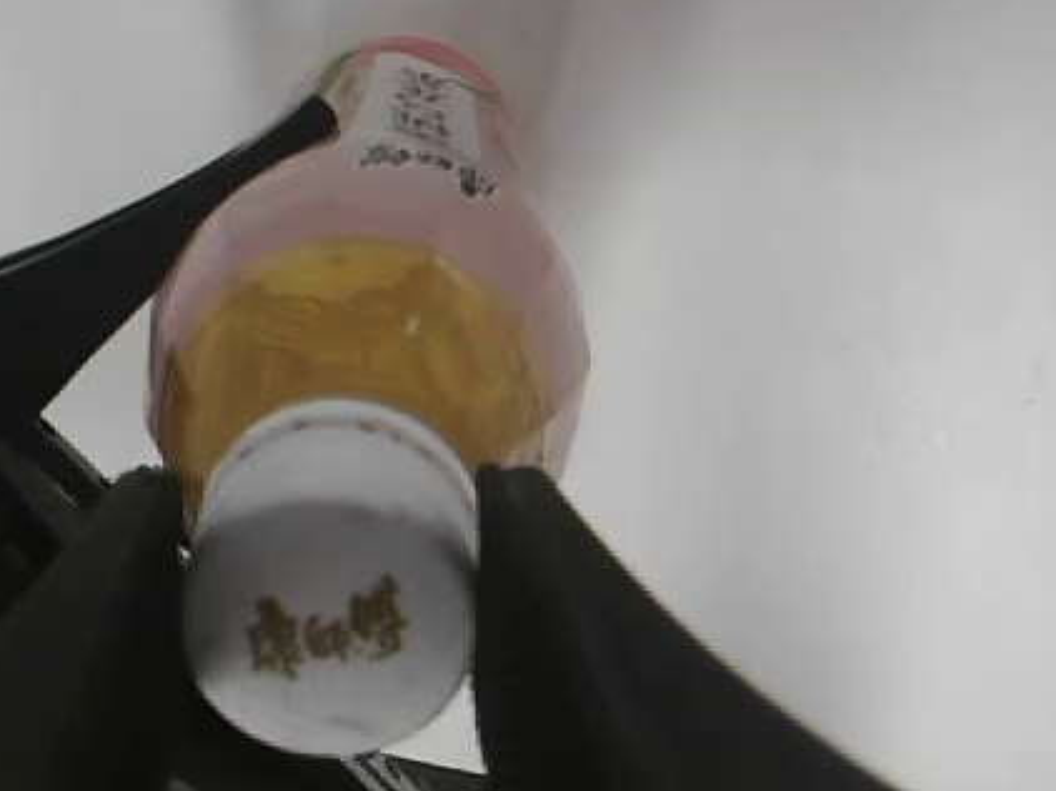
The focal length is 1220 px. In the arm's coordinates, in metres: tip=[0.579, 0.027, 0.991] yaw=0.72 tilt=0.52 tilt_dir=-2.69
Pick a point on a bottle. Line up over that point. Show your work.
Bottle: at (366, 304)
Spot straight below the gripper: (334, 563)
Error right in the image ≈ -0.006 m (as if seen from straight overhead; perspective puts the point's pixel right of the landing spot)
Error up in the image ≈ 0.020 m
Image right, in the arm's axes = (cos(yaw), sin(yaw)) = (cos(0.72), sin(0.72)) = (0.752, 0.659)
Image up, in the arm's axes = (-sin(yaw), cos(yaw)) = (-0.659, 0.752)
Move = error right × image right + error up × image up = -0.006 × (0.752, 0.659) + 0.020 × (-0.659, 0.752) = (-0.018, 0.011) m
Goal = tip + move = (0.579, 0.027) + (-0.018, 0.011) = (0.561, 0.038) m
Length of the move = √((-0.018)² + 0.011²) = 0.021 m
Already lined up (within 0.02 m)? 0.021 ≥ 0.02, so no
